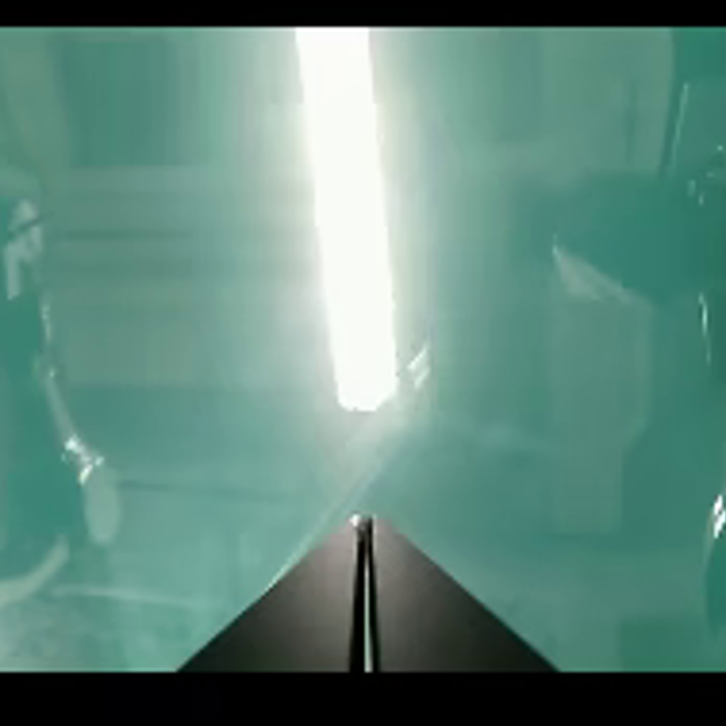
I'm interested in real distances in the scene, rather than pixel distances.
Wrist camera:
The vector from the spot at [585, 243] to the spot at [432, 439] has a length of 8 cm.
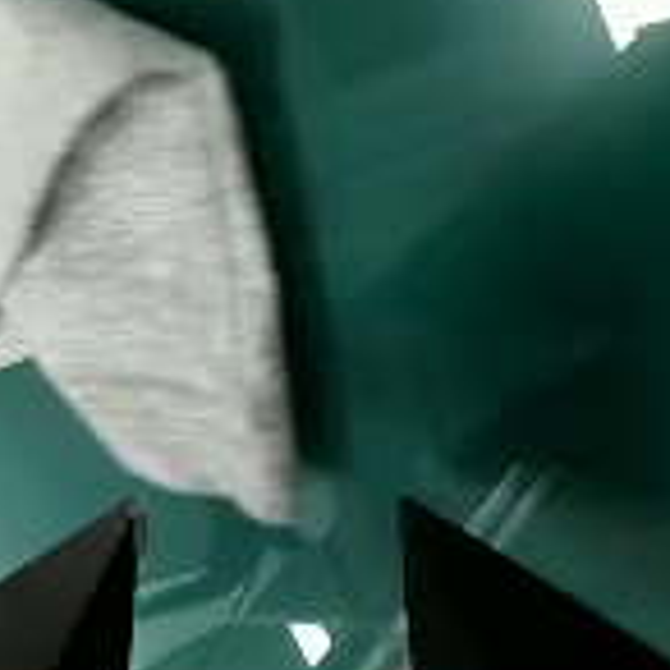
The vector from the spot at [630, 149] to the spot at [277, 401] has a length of 8 cm.
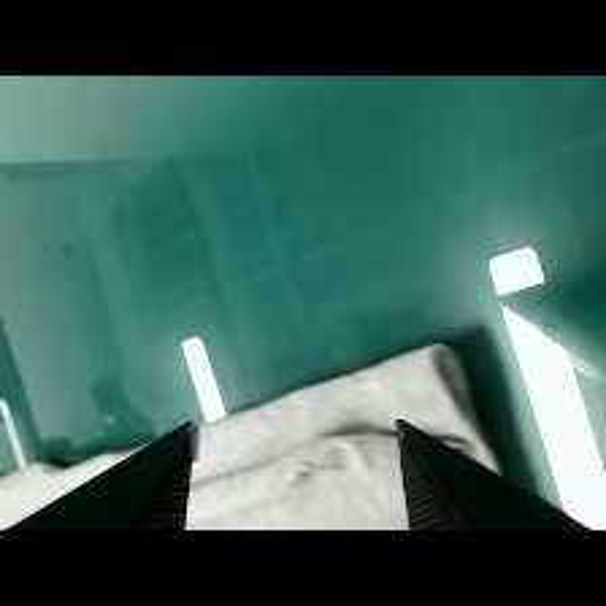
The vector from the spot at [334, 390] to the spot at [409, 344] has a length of 4 cm.
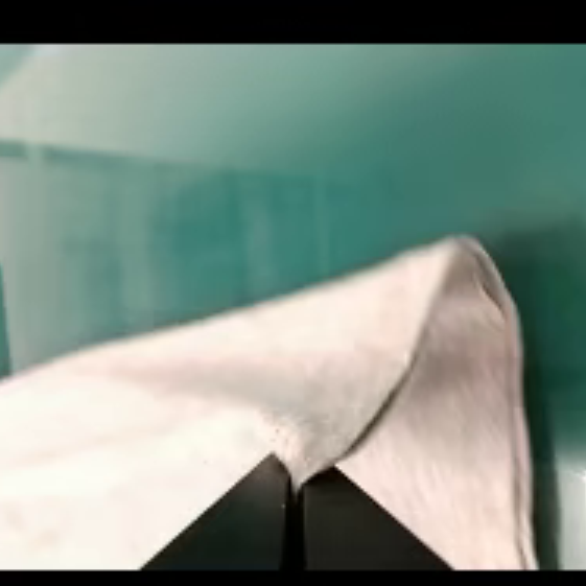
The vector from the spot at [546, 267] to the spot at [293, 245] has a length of 10 cm.
